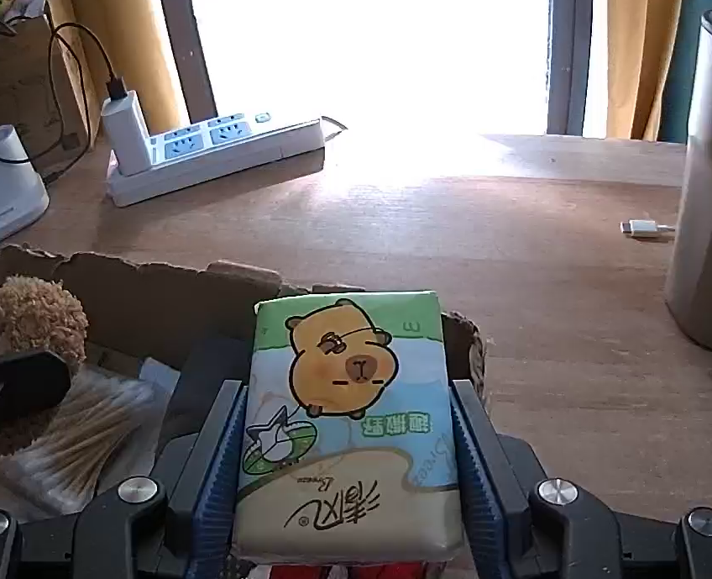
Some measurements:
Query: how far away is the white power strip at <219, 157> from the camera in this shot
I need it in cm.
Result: About 40.2 cm from the camera.
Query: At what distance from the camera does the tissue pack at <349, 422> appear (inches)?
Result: 4.1 in.
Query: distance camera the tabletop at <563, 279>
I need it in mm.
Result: Close to 276 mm.
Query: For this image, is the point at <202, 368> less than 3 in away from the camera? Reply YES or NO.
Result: NO.
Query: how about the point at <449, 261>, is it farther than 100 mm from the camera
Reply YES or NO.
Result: YES.
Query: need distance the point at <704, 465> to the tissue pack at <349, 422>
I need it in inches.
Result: Close to 7.0 in.
